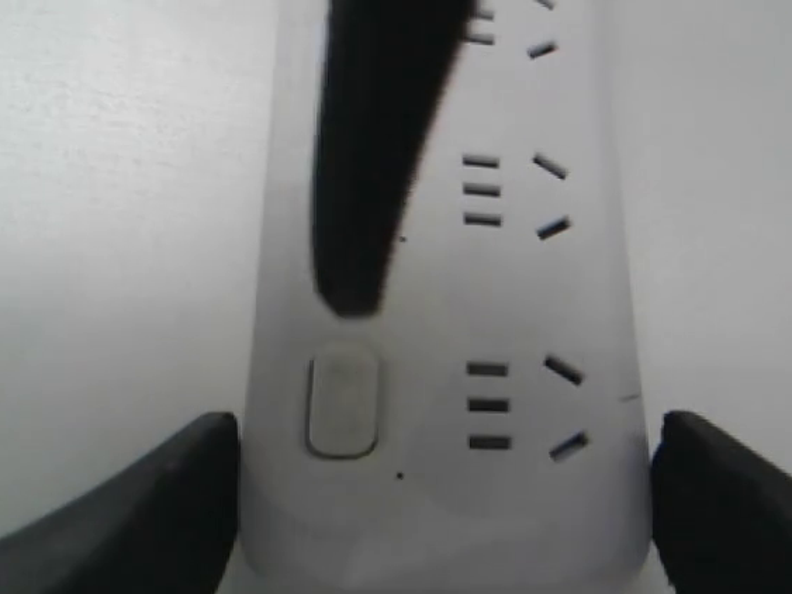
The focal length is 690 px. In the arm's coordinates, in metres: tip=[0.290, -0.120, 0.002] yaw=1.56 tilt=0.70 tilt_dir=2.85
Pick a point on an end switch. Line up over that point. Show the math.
End switch: at (342, 406)
Where the gripper would land: (454, 491)
Offset right in the image ≈ -0.020 m
Offset up in the image ≈ 0.013 m
Image right, in the arm's axes = (cos(yaw), sin(yaw)) = (cos(1.56), sin(1.56)) = (0.011, 1.000)
Image up, in the arm's axes = (-sin(yaw), cos(yaw)) = (-1.000, 0.011)
Move = offset right × image right + offset up × image up = -0.020 × (0.011, 1.000) + 0.013 × (-1.000, 0.011) = (-0.013, -0.020) m
Target = tip + move = (0.290, -0.120) + (-0.013, -0.020) = (0.277, -0.140) m
Length of the move = √((-0.013)² + (-0.020)²) = 0.024 m
Lined up to begin with (within 0.02 m)? 0.024 ≥ 0.02, so no
